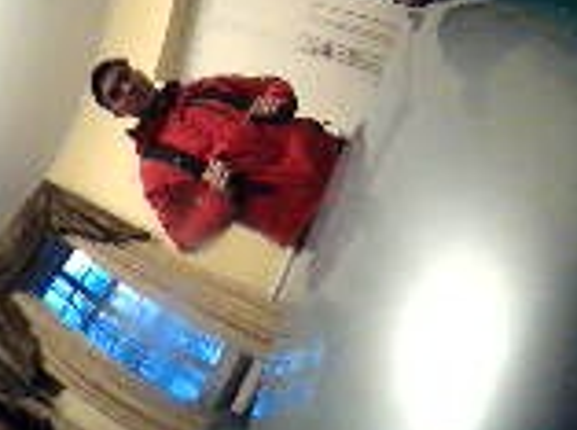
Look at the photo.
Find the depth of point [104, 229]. 2.26 meters
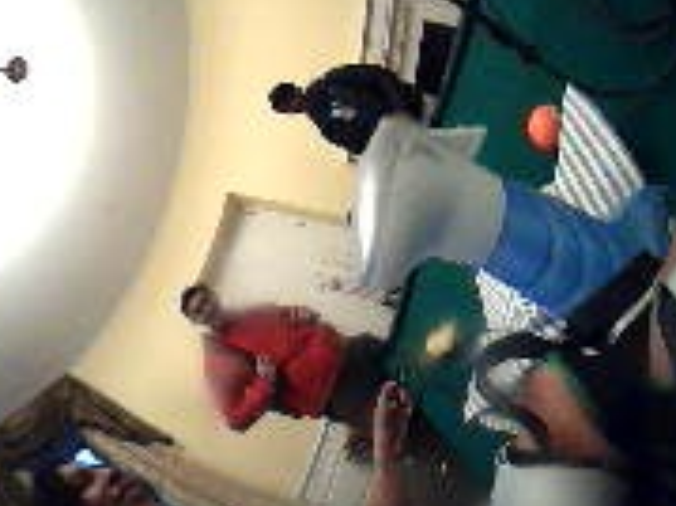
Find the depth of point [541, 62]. 0.36 meters
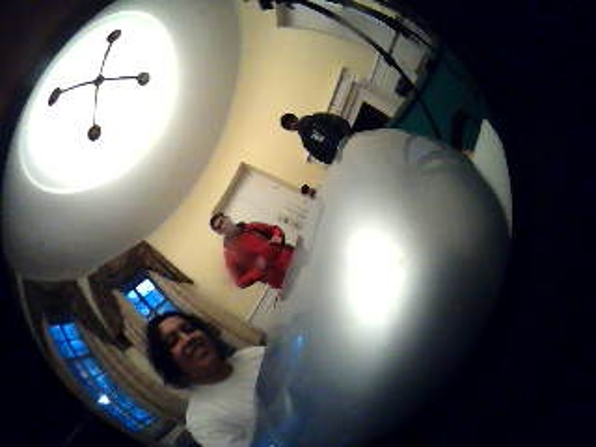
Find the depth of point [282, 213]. 3.15 meters
